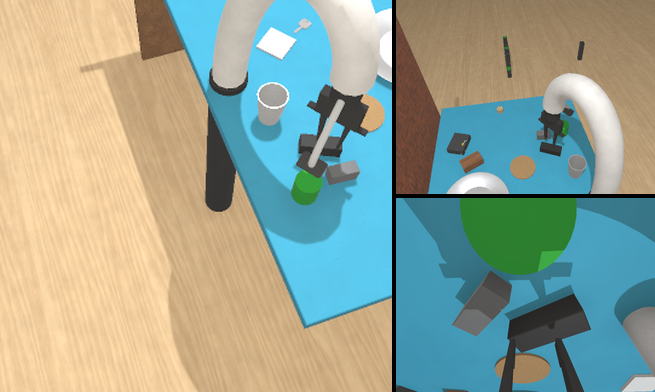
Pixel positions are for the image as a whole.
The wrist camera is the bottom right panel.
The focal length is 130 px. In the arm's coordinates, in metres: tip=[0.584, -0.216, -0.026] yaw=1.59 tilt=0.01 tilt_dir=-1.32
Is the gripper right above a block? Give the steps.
Block: pixel (548, 324)
Going straight down, the gripper lands at: (534, 329)
Offset right in the image ≈ 0.015 m
Offset up in the image ≈ 0.008 m
Image right, in the arm's axes = (cos(yaw), sin(yaw)) = (cos(1.59), sin(1.59)) = (-0.019, 1.000)
Image up, in the arm's axes = (-sin(yaw), cos(yaw)) = (-1.000, -0.019)
Move = offset right * image right + offset up * image up = 0.015 * (-0.019, 1.000) + 0.008 * (-1.000, -0.019) = (-0.008, 0.015) m
Target = tip + move = (0.584, -0.216) + (-0.008, 0.015) = (0.576, -0.201) m
Length of the move = sqrt((-0.008)^2 + 0.015^2) = 0.017 m
Lined up (within 0.02 m)? 0.017 < 0.02, so yes
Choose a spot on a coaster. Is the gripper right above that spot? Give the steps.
Coaster: pixel (526, 368)
Going straight down, the gripper lands at: (534, 329)
Offset right in the image ≈ -0.011 m
Offset up in the image ≈ -0.136 m
Image right, in the arm's axes = (cos(yaw), sin(yaw)) = (cos(1.59), sin(1.59)) = (-0.019, 1.000)
Image up, in the arm's axes = (-sin(yaw), cos(yaw)) = (-1.000, -0.019)
Move = offset right * image right + offset up * image up = -0.011 * (-0.019, 1.000) + (-0.136) * (-1.000, -0.019) = (0.136, -0.008) m
Target = tip + move = (0.584, -0.216) + (0.136, -0.008) = (0.720, -0.224) m
Length of the move = sqrt(0.136^2 + (-0.008)^2) = 0.136 m
Lined up (within 0.02 m)? 0.136 >= 0.02, so no
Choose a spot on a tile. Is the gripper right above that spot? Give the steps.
Tile: pixel (639, 383)
Going straight down, the gripper lands at: (534, 329)
Offset right in the image ≈ 0.230 m
Offset up in the image ≈ -0.203 m
Image right, in the arm's axes = (cos(yaw), sin(yaw)) = (cos(1.59), sin(1.59)) = (-0.019, 1.000)
Image up, in the arm's axes = (-sin(yaw), cos(yaw)) = (-1.000, -0.019)
Move = offset right * image right + offset up * image up = 0.230 * (-0.019, 1.000) + (-0.203) * (-1.000, -0.019) = (0.199, 0.234) m
Target = tip + move = (0.584, -0.216) + (0.199, 0.234) = (0.783, 0.018) m
Length of the move = sqrt(0.199^2 + 0.234^2) = 0.307 m
Lined up (within 0.02 m)? 0.307 >= 0.02, so no
